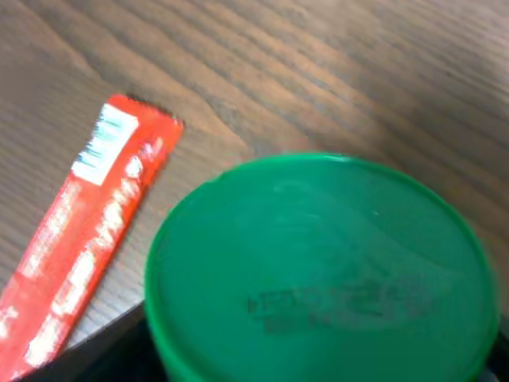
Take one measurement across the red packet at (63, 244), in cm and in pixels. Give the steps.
Actual size ≈ 3.0 cm
Edge pixels: (37, 230), (106, 267)
Size in pixels = √((106 - 37)² + (267 - 230)²) = 78 px
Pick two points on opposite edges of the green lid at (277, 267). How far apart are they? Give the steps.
Actual size ≈ 7.0 cm
Edge pixels: (147, 267), (489, 267)
Size in pixels = 489 - 147 = 342 px
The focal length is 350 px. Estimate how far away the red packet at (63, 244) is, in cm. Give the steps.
Depth = focal length · actual size / size in pixels = 350 · 3.0 / 78 = 13.5 cm
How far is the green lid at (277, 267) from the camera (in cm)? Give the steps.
Depth = focal length · actual size / size in pixels = 350 · 7.0 / 342 = 7.2 cm
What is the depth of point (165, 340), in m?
0.059
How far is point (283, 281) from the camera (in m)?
0.068
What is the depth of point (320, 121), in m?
0.164
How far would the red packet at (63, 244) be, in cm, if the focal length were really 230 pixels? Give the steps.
Depth = focal length · actual size / size in pixels = 230 · 3.0 / 78 = 8.8 cm
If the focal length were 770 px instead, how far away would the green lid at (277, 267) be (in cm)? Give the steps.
Depth = focal length · actual size / size in pixels = 770 · 7.0 / 342 = 15.8 cm
